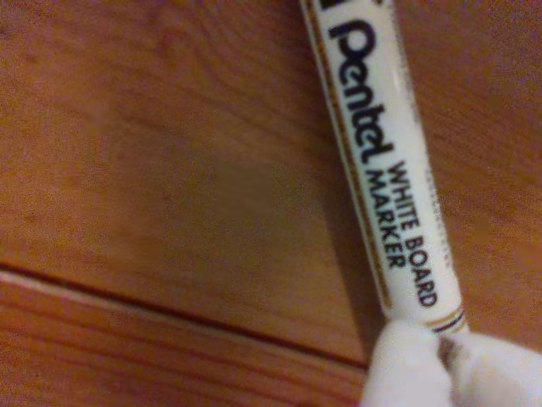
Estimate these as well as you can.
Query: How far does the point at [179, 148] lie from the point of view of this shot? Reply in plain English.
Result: The point at [179, 148] sits 69 mm from the camera.
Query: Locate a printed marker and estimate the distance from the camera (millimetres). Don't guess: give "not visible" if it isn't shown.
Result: [381, 169], 63 mm
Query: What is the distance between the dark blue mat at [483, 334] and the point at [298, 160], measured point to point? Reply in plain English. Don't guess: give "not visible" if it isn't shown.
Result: not visible
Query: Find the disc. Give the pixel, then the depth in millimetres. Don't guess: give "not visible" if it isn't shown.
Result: not visible
